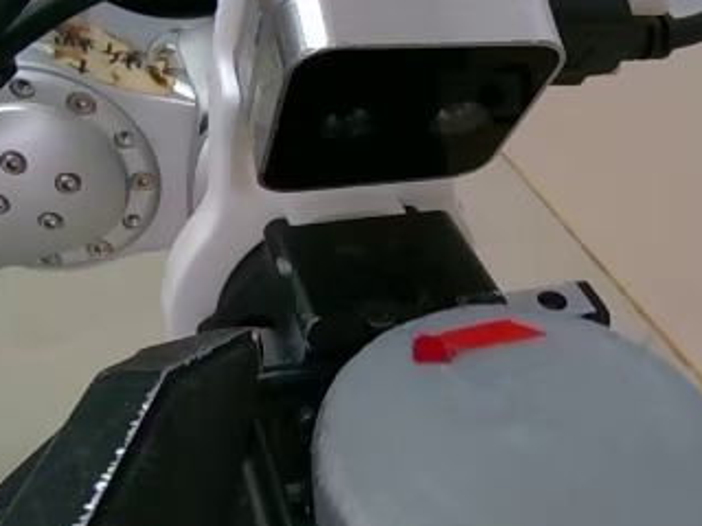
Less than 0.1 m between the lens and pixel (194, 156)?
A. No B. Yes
A
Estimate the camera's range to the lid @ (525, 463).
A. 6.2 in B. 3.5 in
B
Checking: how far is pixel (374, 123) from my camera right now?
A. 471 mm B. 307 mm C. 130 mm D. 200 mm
C
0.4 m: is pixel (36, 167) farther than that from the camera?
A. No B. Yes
A
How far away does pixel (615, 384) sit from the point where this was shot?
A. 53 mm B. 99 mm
B
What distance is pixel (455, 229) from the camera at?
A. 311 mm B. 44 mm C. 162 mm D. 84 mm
C
